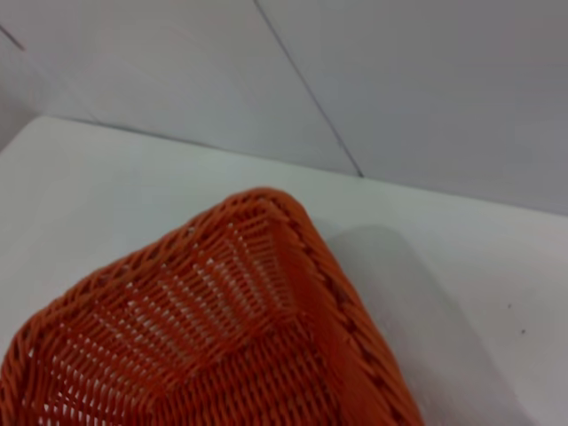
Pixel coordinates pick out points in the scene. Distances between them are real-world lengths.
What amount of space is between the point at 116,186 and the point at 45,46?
0.525 ft

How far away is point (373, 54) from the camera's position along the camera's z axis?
28.5cm

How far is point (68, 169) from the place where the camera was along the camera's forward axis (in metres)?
0.69

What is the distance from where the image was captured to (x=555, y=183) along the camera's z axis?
301 millimetres

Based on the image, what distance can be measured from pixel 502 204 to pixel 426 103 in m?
0.10

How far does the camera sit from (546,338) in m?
0.29

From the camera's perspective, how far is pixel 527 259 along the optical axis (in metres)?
0.33

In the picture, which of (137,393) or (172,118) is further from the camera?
(172,118)

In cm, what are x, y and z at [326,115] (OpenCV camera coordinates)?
(2.5, -6.7, 36.7)

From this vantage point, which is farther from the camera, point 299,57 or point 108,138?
point 108,138

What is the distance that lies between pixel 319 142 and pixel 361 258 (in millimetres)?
95

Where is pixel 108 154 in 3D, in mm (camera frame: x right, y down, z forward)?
(-223, -73, 664)

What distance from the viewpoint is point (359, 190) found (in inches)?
16.71

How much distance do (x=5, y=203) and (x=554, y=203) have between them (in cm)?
66.9

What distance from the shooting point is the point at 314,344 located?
354 mm

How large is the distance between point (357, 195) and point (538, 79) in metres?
0.20

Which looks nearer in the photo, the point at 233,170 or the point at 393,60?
the point at 393,60

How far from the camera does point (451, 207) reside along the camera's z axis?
0.37 meters

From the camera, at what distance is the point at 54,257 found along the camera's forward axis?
0.58 metres

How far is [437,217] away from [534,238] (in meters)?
0.07

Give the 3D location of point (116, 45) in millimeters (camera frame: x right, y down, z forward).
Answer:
(-146, -142, 457)
